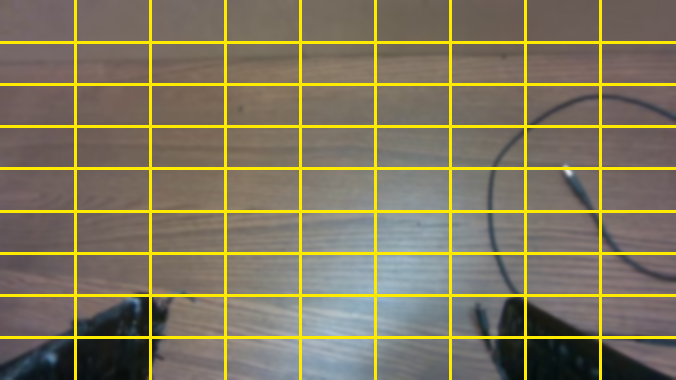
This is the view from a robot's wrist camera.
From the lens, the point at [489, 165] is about forty-four centimetres away.
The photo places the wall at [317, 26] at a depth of forty-nine centimetres.
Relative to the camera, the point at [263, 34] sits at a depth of fifty-two centimetres.
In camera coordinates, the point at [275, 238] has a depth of forty-six centimetres.
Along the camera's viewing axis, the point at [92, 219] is fifty-one centimetres out.
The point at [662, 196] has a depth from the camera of forty centimetres.
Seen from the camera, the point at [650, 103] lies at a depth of forty-four centimetres.
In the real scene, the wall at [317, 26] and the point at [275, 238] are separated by thirty-one centimetres, point to point.
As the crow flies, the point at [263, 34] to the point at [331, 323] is forty-two centimetres.
